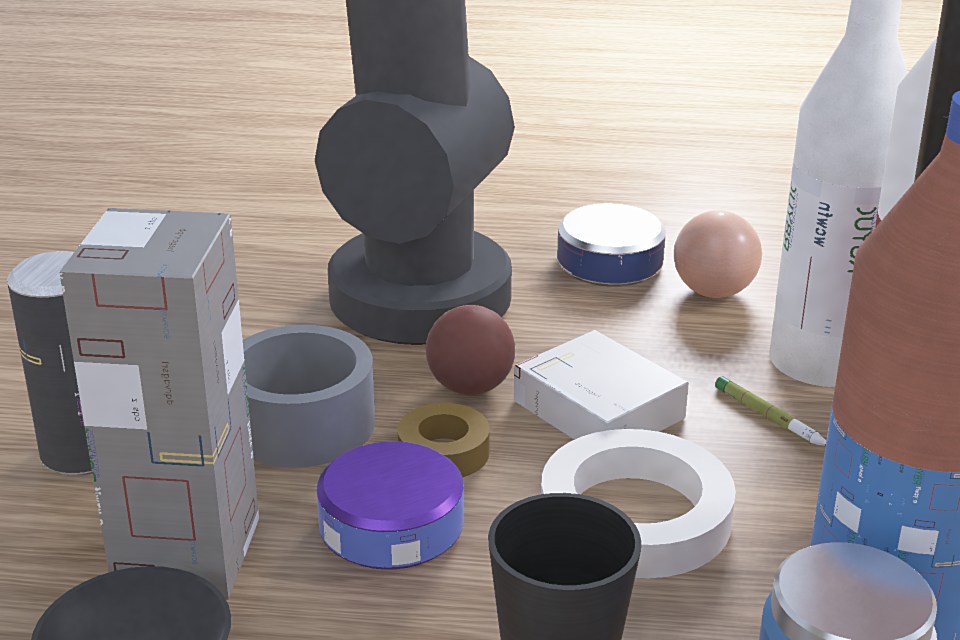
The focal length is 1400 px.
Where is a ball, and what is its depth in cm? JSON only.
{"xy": [470, 350], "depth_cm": 91.6}
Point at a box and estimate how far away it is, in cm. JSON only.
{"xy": [599, 388], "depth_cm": 90.7}
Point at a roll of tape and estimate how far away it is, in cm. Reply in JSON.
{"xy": [662, 466], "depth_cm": 86.1}
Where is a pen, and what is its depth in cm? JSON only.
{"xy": [769, 411], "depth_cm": 92.3}
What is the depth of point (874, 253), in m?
0.608
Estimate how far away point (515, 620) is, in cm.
65.4
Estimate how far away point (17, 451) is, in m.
0.894
